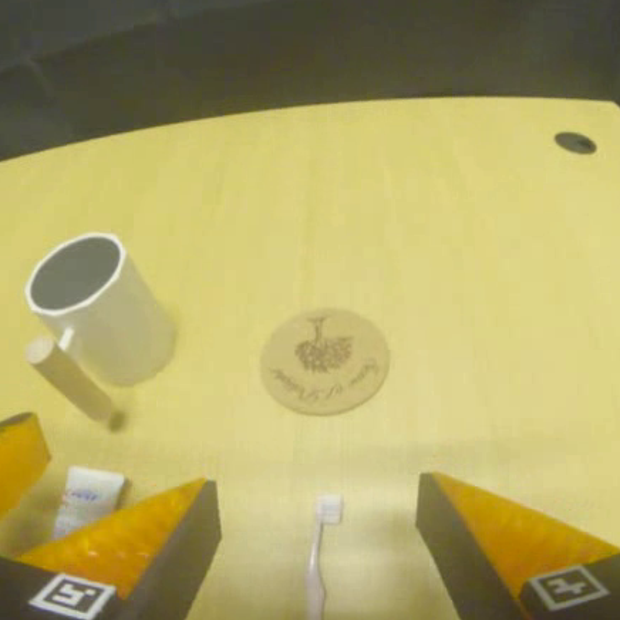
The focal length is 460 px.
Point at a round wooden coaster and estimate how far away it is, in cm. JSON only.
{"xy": [324, 360], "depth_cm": 34.1}
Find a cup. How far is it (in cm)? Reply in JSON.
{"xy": [91, 300], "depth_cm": 27.3}
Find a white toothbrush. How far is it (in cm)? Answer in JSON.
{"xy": [332, 499], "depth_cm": 26.4}
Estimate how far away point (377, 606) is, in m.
0.208
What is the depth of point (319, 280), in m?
0.405
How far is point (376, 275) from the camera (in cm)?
40.1
